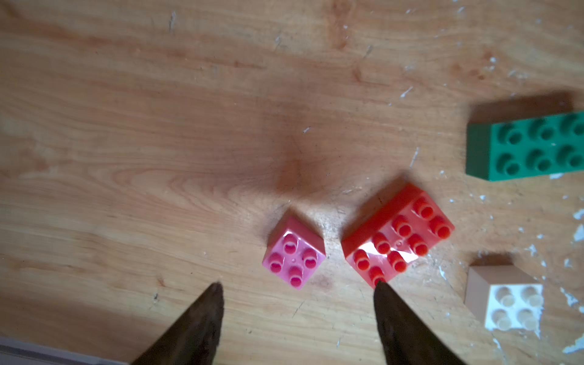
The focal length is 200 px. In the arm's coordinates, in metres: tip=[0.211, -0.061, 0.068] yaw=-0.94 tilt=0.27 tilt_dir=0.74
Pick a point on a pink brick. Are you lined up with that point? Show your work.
Pink brick: pixel (294, 252)
Spot straight below the gripper: (297, 248)
Gap right in the image ≈ -0.003 m
Gap up in the image ≈ -0.002 m
Image right, in the arm's axes = (cos(yaw), sin(yaw)) = (cos(-0.94), sin(-0.94)) = (0.590, -0.808)
Image up, in the arm's axes = (-sin(yaw), cos(yaw)) = (0.808, 0.590)
Move = gap right · image right + gap up · image up = -0.003 · (0.590, -0.808) + (-0.002) · (0.808, 0.590) = (-0.003, 0.001) m
New position = tip + move = (0.211, -0.061) + (-0.003, 0.001) = (0.208, -0.060) m
Distance to move = √((-0.003)² + 0.001²) = 0.003 m
Lined up (within 0.02 m)? 0.003 < 0.02, so yes
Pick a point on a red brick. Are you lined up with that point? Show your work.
Red brick: pixel (398, 233)
Spot straight below the gripper: (297, 248)
Gap right in the image ≈ 0.061 m
Gap up in the image ≈ 0.011 m
Image right, in the arm's axes = (cos(yaw), sin(yaw)) = (cos(-0.94), sin(-0.94)) = (0.590, -0.808)
Image up, in the arm's axes = (-sin(yaw), cos(yaw)) = (0.808, 0.590)
Move = gap right · image right + gap up · image up = 0.061 · (0.590, -0.808) + 0.011 · (0.808, 0.590) = (0.045, -0.043) m
New position = tip + move = (0.211, -0.061) + (0.045, -0.043) = (0.256, -0.104) m
Distance to move = √(0.045² + (-0.043)²) = 0.062 m
Lined up (within 0.02 m)? 0.062 ≥ 0.02, so no
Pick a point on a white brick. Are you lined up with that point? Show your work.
White brick: pixel (505, 303)
Spot straight below the gripper: (297, 248)
Gap right in the image ≈ 0.133 m
Gap up in the image ≈ -0.033 m
Image right, in the arm's axes = (cos(yaw), sin(yaw)) = (cos(-0.94), sin(-0.94)) = (0.590, -0.808)
Image up, in the arm's axes = (-sin(yaw), cos(yaw)) = (0.808, 0.590)
Move = gap right · image right + gap up · image up = 0.133 · (0.590, -0.808) + (-0.033) · (0.808, 0.590) = (0.052, -0.127) m
New position = tip + move = (0.211, -0.061) + (0.052, -0.127) = (0.263, -0.188) m
Distance to move = √(0.052² + (-0.127)²) = 0.137 m
Lined up (within 0.02 m)? 0.137 ≥ 0.02, so no
